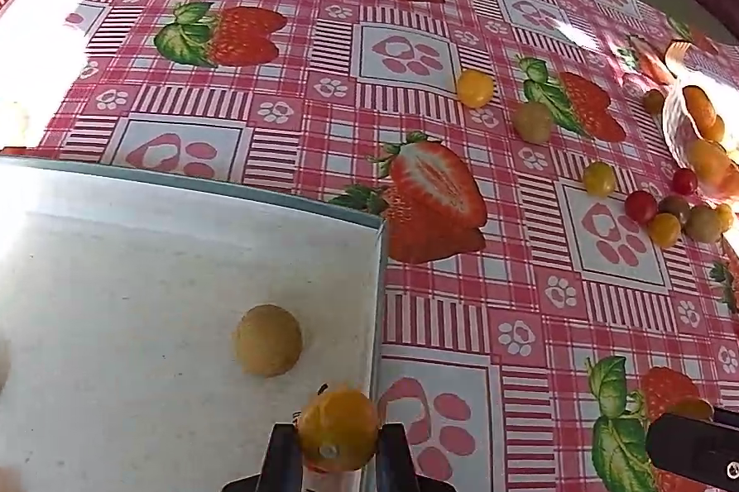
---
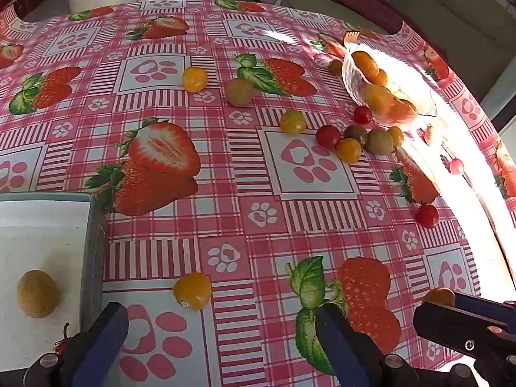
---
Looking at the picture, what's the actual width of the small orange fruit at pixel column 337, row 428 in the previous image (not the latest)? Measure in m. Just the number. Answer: 0.018
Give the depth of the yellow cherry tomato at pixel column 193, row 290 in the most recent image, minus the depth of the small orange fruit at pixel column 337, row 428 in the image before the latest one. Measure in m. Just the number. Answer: 0.029
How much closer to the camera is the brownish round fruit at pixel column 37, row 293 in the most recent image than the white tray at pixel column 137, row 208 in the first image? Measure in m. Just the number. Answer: 0.096
